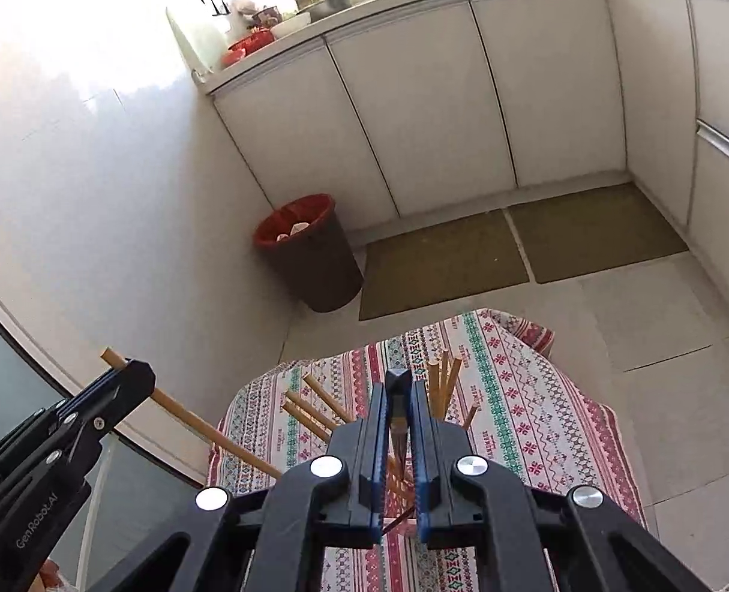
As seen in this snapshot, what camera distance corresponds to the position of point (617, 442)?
35.7 centimetres

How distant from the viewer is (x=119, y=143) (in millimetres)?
628

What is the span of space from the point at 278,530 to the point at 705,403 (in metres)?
0.83

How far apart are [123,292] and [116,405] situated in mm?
591

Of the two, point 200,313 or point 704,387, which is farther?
point 200,313

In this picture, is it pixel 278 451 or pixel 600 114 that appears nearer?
pixel 278 451

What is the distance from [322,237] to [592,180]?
35.58 inches

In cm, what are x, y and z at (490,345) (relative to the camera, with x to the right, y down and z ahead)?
(18.4, 7.2, 51.6)

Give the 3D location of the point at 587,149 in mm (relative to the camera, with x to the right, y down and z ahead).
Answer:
(693, -474, 952)

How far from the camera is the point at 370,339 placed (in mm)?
1006

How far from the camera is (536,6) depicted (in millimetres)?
680

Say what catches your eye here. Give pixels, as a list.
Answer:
- black chopstick [398, 430]

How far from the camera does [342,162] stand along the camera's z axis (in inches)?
43.50

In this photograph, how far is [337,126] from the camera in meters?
1.02

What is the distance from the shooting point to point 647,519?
0.41 meters

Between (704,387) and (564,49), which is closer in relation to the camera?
(704,387)

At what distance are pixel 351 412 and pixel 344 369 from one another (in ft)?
0.27

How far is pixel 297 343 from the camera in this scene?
112.0 centimetres
